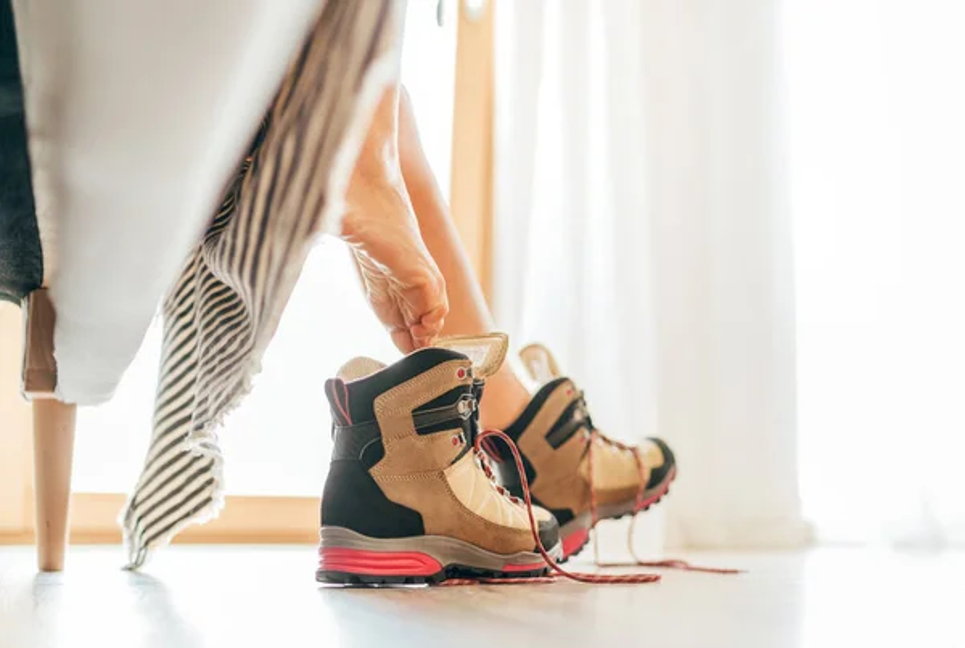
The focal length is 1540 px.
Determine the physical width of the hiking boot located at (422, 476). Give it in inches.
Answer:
Looks like 5.2 in.
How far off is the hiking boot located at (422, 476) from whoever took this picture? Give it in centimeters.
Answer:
Estimated at 120.0 cm.
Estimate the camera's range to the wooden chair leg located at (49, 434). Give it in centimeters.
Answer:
135.9 cm.
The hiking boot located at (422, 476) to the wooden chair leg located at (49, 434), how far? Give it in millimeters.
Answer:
Looks like 371 mm.
